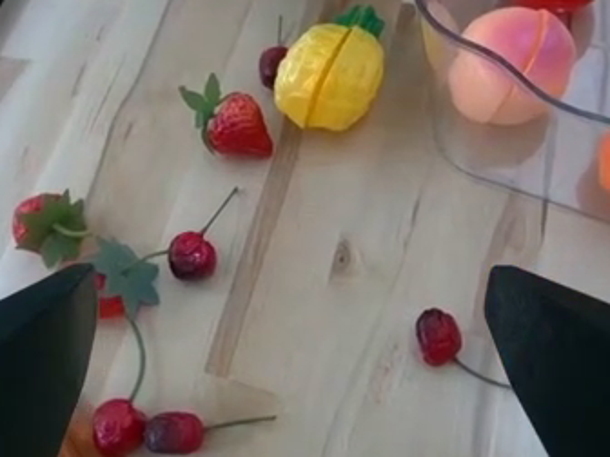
### If the robot collected items in top-down order as shown in the photo, which of the red fruit at (117, 419) or the yellow fruit at (331, 71) would be collected later?
A. the red fruit
B. the yellow fruit
A

### Drawing a vertical line through the red fruit at (117, 419), how many of the yellow fruit at (331, 71) and the red fruit at (117, 419) lie strictly to its left in the picture: none or one?
A. none
B. one
A

### In a left-to-right mirrored copy of this picture, which half holds the red fruit at (117, 419): right or left?
A. right
B. left
A

### If a horizontal line sweeps down the photo from its top edge, which would it touch first, the strawberry at (229, 118) or the red fruit at (117, 419)?
A. the strawberry
B. the red fruit
A

### If the yellow fruit at (331, 71) tows the strawberry at (229, 118) behind it, which way is the pair heading in the image, left or right?
A. right
B. left
A

